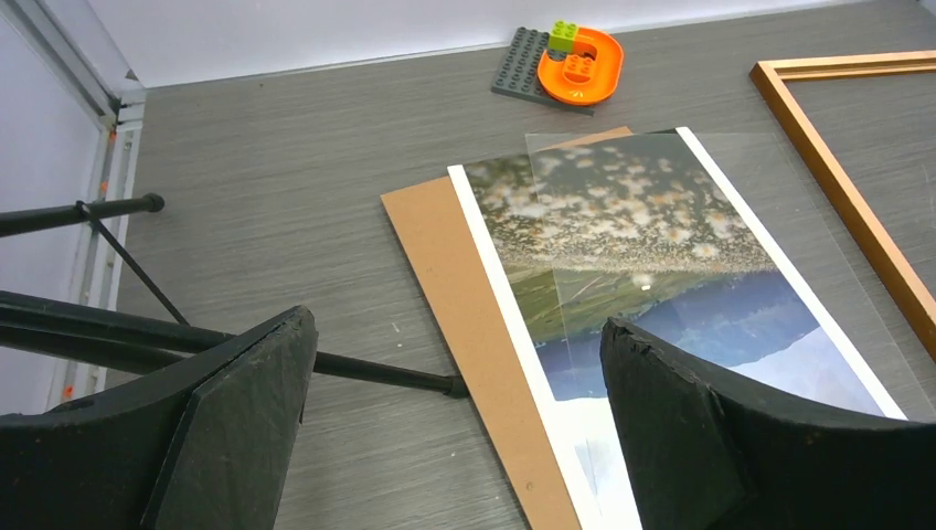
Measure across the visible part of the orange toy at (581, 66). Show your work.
Physical size ≈ 9.6 cm
Endpoints: (544, 55), (618, 78)
Size in pixels = √((618 − 544)² + (78 − 55)²) = 77 px
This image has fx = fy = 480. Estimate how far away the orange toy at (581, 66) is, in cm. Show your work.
Depth = focal length × physical size ÷ size in pixels = 480 × 9.6 ÷ 77 = 59.8 cm
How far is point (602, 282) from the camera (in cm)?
44.7
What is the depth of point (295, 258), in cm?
44.9
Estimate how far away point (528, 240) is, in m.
0.469
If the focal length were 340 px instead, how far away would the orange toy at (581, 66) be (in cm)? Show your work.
Depth = focal length × physical size ÷ size in pixels = 340 × 9.6 ÷ 77 = 42.4 cm
